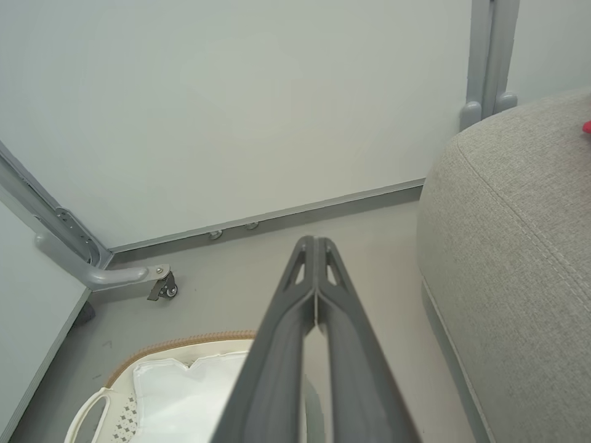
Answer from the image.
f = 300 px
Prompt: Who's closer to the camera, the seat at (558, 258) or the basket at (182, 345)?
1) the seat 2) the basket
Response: 1

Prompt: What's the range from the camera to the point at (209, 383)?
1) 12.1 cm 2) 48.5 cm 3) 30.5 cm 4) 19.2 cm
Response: 2

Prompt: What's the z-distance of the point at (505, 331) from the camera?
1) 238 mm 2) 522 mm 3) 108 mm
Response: 1

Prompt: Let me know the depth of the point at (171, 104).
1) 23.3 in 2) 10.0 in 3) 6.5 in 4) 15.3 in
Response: 1

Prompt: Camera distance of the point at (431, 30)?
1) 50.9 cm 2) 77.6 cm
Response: 1

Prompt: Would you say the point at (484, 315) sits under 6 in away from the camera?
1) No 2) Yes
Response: 1

